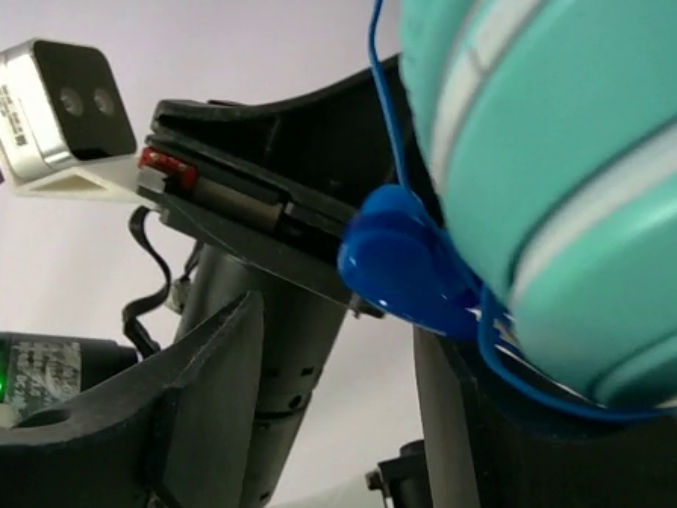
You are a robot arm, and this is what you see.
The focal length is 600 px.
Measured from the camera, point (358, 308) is 19 cm away.
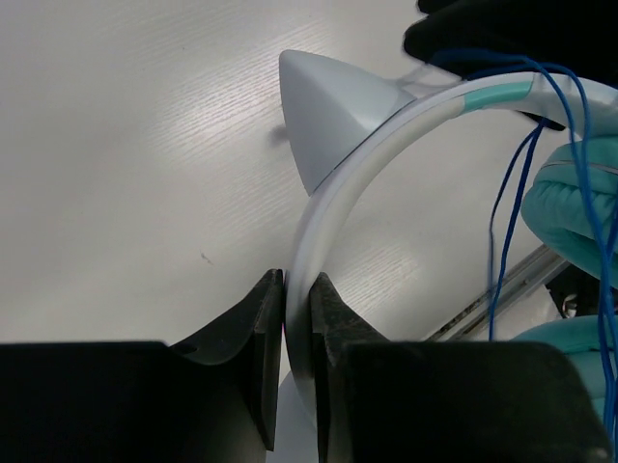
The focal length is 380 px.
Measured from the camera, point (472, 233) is 41 cm away.
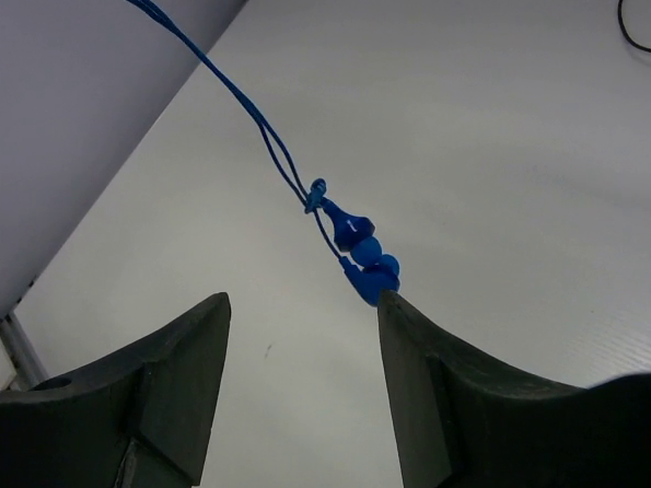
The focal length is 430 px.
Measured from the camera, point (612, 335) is 26 cm away.
